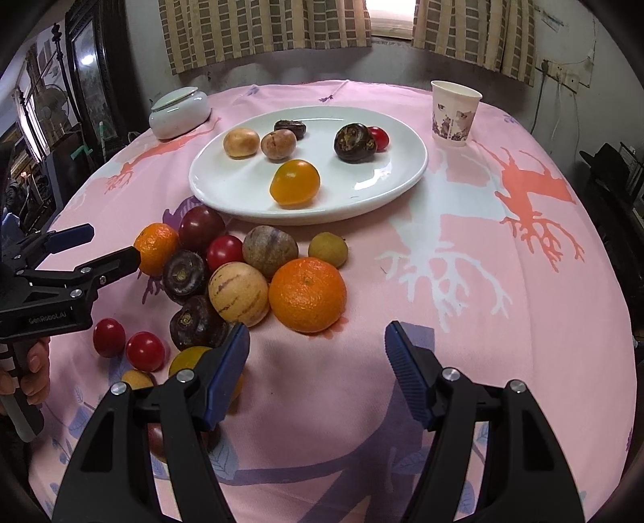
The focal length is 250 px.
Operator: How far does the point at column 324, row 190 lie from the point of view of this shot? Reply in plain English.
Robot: The point at column 324, row 190 has a depth from the camera of 22.6 cm.
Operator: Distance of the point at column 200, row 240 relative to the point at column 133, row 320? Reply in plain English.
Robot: Taking depth into account, the point at column 133, row 320 and the point at column 200, row 240 are 9.4 cm apart.
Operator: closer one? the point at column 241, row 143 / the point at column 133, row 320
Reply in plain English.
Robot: Between the point at column 241, row 143 and the point at column 133, row 320, the one closer to the camera is the point at column 133, row 320.
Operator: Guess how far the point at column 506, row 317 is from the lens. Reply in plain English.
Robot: The range from the camera to the point at column 506, row 317 is 13.5 cm.
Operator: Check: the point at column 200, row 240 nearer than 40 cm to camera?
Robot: Yes.
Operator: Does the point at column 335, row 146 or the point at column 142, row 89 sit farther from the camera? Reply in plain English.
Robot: Between the point at column 335, row 146 and the point at column 142, row 89, the one lying at greater depth is the point at column 142, row 89.
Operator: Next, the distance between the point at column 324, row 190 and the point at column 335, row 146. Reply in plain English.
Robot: The point at column 324, row 190 and the point at column 335, row 146 sit about 6.6 cm from each other.
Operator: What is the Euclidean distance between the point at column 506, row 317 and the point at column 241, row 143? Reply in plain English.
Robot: Going straight from the point at column 506, row 317 to the point at column 241, row 143 covers 31.3 cm.
